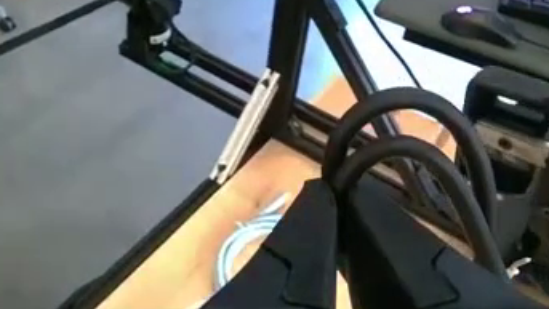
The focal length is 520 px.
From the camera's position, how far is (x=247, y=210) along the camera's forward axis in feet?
2.06

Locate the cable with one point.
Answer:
(416, 151)

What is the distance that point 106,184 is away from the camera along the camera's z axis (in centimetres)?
173.3

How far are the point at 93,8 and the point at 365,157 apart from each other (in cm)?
262.8

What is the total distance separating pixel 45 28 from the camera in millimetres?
2314

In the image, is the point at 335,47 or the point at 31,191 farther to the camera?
the point at 31,191

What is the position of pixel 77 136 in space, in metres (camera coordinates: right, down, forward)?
(-0.697, -0.066, 1.871)

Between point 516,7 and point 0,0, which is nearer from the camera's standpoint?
point 516,7

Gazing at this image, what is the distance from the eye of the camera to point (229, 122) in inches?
79.16

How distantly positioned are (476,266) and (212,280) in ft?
1.68

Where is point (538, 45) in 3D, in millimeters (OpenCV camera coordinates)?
(440, -181, 833)

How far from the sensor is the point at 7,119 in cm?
189.8

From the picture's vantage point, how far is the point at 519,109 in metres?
0.22

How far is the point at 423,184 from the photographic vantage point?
55.6cm

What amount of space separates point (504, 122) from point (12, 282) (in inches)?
60.28

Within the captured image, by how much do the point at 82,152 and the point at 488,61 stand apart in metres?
1.43

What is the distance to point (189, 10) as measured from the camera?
8.418ft

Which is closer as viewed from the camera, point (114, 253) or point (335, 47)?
point (335, 47)
